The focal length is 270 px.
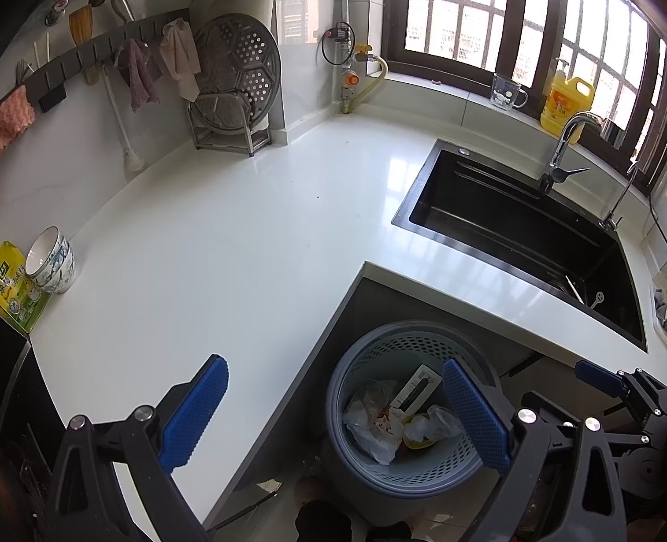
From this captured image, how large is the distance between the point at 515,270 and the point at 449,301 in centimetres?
14.8

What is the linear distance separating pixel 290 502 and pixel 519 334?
0.966 m

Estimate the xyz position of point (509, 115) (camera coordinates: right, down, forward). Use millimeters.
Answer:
(500, -453, 556)

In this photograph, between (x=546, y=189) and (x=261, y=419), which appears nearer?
(x=261, y=419)

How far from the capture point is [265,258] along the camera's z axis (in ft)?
1.282

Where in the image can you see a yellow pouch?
[10,287]

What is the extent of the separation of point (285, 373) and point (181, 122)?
69.2 centimetres

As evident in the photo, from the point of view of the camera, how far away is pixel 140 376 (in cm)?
26.7

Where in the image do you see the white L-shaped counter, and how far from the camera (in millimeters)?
[248,229], 429 millimeters

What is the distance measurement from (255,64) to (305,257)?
43.3 cm

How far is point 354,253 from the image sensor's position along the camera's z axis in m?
0.397

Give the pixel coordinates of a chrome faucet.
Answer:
(565,141)

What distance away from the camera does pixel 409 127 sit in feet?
2.378

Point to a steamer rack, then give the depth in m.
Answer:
(235, 79), 0.464 m

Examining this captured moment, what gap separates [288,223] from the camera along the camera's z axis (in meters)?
0.437

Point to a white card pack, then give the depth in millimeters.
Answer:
[413, 390], 474 millimeters

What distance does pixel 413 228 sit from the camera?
432 mm

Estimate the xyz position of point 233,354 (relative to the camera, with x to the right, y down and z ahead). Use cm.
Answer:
(-12.1, 10.0, 29.7)

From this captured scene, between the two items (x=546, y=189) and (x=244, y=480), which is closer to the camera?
(x=244, y=480)

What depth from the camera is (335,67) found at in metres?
0.648

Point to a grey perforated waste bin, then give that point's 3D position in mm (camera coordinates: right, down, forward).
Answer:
(424, 328), at (141, 88, 392)

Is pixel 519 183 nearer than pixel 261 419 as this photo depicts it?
No

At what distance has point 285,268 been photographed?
0.379 meters
